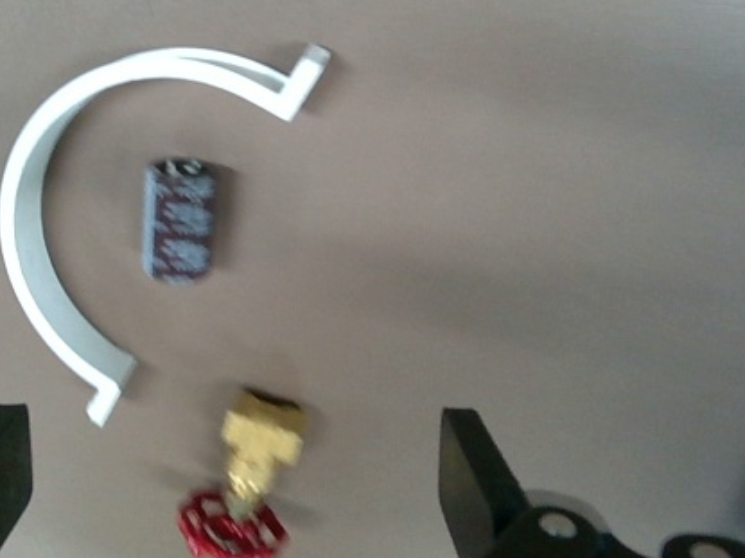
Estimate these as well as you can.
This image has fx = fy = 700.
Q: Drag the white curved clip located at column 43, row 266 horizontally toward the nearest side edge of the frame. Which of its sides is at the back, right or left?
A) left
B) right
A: B
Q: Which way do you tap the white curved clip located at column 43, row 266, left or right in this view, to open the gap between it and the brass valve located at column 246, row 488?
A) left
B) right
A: A
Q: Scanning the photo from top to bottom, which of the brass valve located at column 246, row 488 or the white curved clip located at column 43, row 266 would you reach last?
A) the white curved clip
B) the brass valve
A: B
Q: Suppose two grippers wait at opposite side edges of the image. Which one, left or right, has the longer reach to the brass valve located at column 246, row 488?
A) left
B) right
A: B
